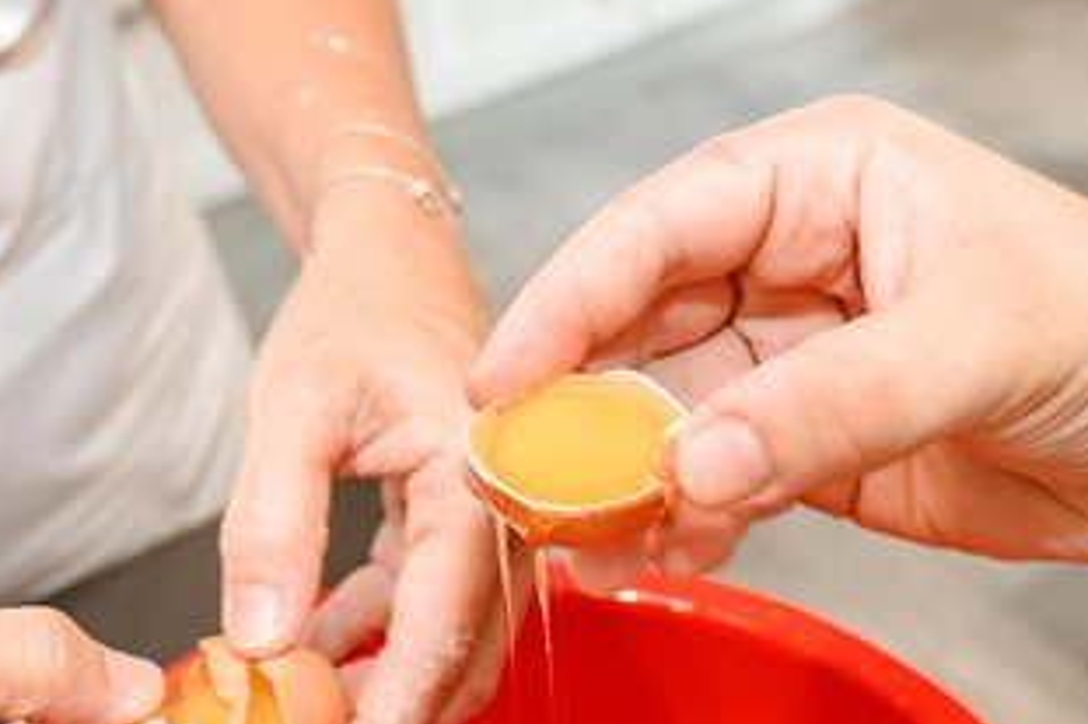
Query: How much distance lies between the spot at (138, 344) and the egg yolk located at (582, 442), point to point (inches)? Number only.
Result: 7.8
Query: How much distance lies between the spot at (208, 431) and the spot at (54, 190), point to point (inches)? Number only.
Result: 3.8
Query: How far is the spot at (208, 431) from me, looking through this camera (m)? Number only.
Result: 0.662
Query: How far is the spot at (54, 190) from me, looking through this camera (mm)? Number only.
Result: 596
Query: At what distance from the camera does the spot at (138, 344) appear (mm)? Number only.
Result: 633
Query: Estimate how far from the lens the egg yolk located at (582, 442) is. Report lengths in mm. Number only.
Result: 465
